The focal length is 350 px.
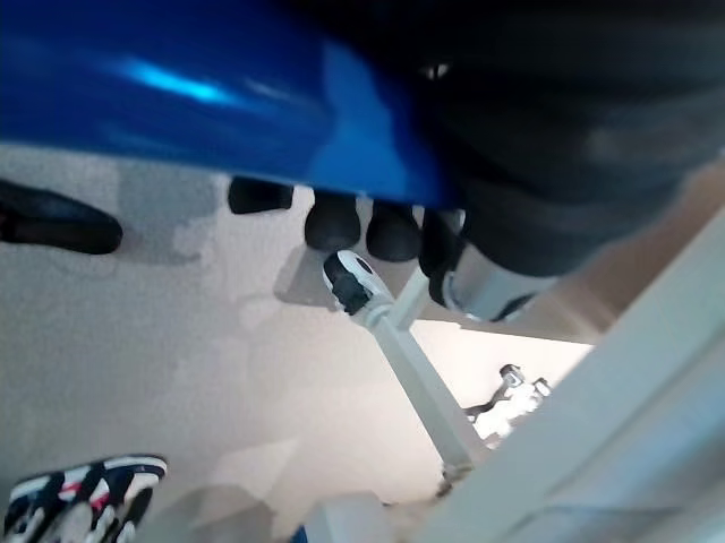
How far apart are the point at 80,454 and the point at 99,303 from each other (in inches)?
14.77

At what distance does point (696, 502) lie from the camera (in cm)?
12.4

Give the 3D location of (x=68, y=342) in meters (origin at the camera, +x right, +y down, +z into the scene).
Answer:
(-0.460, 0.078, 0.539)

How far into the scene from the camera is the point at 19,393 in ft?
1.822

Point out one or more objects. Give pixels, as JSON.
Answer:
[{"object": "blue handle", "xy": [171, 103]}, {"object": "crank rod", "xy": [420, 385]}]

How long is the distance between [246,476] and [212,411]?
36.2 cm

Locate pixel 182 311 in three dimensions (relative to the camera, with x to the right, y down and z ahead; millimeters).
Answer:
(-310, 34, 585)

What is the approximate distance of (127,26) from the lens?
42 millimetres

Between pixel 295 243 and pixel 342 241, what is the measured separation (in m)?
0.508

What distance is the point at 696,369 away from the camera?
0.114 m

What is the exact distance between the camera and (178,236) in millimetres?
509

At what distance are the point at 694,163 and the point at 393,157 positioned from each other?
43mm

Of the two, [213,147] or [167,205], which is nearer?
[213,147]

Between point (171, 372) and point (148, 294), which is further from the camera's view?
point (171, 372)

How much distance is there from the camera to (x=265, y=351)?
0.718m

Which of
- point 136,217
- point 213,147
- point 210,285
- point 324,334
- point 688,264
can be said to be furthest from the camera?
point 324,334

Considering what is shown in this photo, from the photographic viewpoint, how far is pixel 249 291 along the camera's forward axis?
0.613m

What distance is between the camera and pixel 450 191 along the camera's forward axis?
6.9cm
